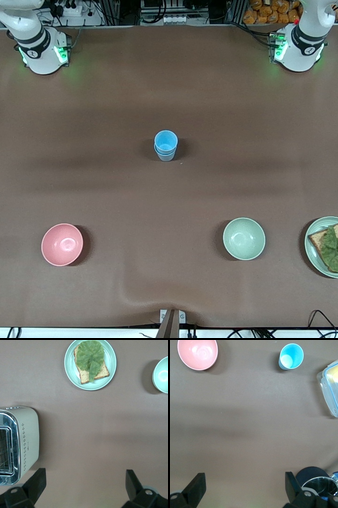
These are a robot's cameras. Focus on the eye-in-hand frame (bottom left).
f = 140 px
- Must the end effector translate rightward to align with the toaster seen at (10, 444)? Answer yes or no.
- No
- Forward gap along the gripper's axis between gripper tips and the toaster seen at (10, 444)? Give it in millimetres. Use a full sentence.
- The gripper's remaining advance to be level with the toaster seen at (10, 444) is 249 millimetres.
